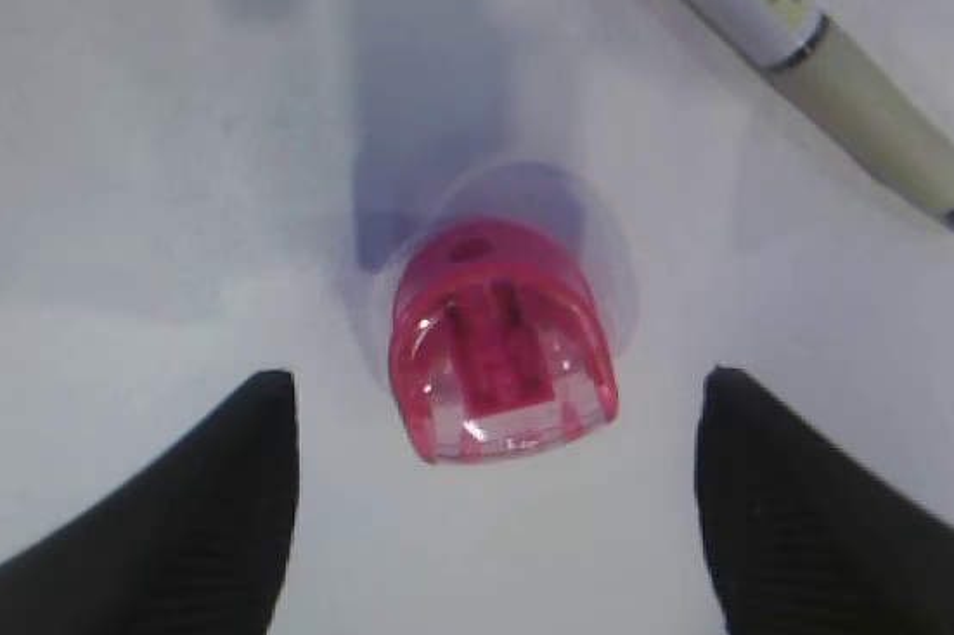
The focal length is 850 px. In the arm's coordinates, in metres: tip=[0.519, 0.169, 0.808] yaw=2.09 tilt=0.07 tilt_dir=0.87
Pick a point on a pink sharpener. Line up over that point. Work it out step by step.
Pink sharpener: at (502, 341)
Spot straight below the gripper: (496, 353)
Offset right in the image ≈ 0.001 m
Offset up in the image ≈ 0.002 m
Image right, in the arm's axes = (cos(yaw), sin(yaw)) = (cos(2.09), sin(2.09)) = (-0.496, 0.868)
Image up, in the arm's axes = (-sin(yaw), cos(yaw)) = (-0.868, -0.496)
Move = offset right × image right + offset up × image up = 0.001 × (-0.496, 0.868) + 0.002 × (-0.868, -0.496) = (-0.002, 0.000) m
Target = tip + move = (0.519, 0.169) + (-0.002, 0.000) = (0.517, 0.169) m
Length of the move = √((-0.002)² + 0.000²) = 0.002 m
Already lined up (within 0.02 m)? 0.002 < 0.02, so yes
